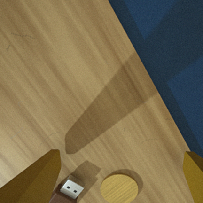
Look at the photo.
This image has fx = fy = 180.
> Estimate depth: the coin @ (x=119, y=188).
About 12.2 cm.
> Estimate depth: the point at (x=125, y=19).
About 9.3 cm.
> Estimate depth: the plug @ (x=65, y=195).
About 12.1 cm.
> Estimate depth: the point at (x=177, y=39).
About 9.4 cm.
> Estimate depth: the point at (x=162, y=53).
About 9.7 cm.
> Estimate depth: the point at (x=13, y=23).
About 9.7 cm.
